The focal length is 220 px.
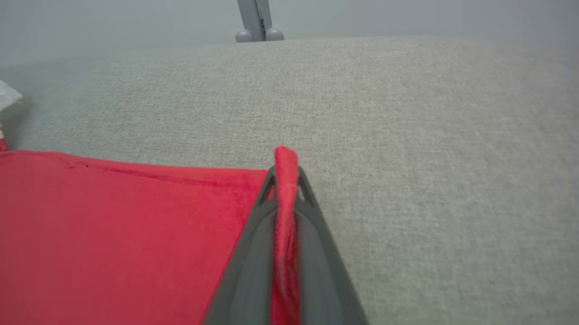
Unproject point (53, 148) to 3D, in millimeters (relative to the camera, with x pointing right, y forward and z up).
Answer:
(-171, 153, 8)

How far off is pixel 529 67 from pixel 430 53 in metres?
0.078

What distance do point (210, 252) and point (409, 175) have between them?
108 millimetres

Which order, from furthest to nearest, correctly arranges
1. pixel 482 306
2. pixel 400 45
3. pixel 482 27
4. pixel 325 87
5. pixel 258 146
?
pixel 482 27 → pixel 400 45 → pixel 325 87 → pixel 258 146 → pixel 482 306

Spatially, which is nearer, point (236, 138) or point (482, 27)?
point (236, 138)

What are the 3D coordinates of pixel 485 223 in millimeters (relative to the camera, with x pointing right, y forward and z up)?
(94, 101, -31)

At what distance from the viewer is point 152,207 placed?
0.377 feet

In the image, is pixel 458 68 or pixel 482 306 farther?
pixel 458 68

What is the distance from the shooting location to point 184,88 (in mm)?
179

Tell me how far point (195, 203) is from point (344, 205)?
7.6 centimetres

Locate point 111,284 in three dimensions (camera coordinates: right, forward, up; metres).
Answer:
(-0.079, 0.095, -0.056)

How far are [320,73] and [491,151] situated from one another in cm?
12.4

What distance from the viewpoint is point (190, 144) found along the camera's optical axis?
142 millimetres

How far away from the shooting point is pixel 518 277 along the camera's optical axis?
8.7cm

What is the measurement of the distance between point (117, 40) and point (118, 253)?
65.1 centimetres

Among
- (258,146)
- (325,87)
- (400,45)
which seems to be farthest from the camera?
(400,45)

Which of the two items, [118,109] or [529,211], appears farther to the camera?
[118,109]

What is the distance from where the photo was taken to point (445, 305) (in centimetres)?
8.5

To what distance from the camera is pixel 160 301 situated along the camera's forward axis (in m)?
0.090

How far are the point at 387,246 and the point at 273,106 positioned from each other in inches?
4.39

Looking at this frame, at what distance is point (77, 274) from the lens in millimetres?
98

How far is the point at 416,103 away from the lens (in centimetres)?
14.9

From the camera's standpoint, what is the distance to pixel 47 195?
0.408 feet
